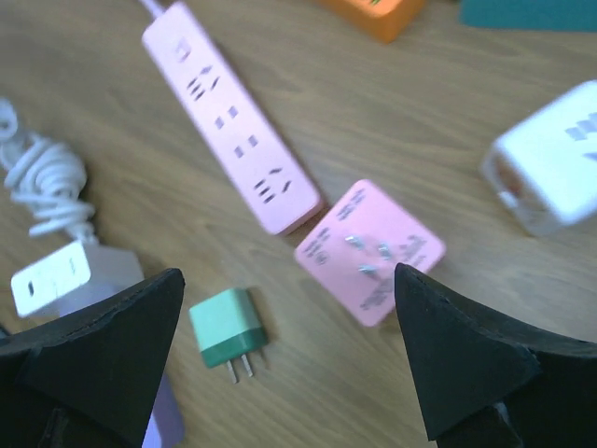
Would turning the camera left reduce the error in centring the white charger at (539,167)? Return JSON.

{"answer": "no"}

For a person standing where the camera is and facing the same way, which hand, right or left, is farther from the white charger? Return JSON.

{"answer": "left"}

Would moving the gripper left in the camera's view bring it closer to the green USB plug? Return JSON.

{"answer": "yes"}

